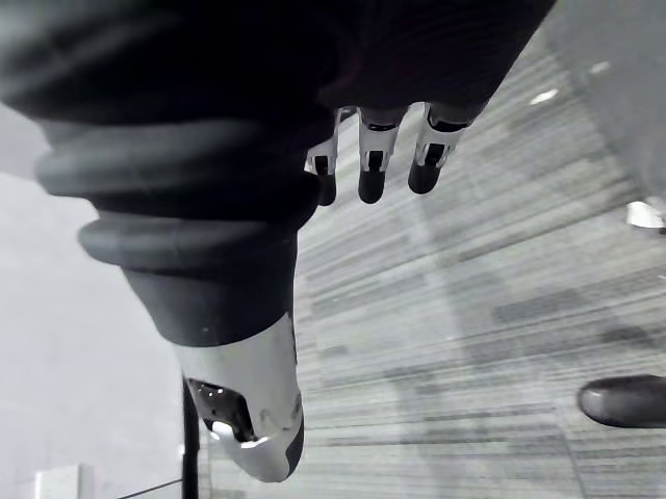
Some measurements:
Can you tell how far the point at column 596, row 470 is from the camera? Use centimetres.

47.8 centimeters.

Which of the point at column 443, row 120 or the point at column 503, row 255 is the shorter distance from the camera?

The point at column 443, row 120.

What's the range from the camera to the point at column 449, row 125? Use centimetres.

12.3 centimeters.

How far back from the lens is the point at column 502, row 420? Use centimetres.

56.6 centimeters.

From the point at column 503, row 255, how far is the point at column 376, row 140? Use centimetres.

57.0 centimeters.

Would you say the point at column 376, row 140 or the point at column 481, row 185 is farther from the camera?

The point at column 481, row 185.

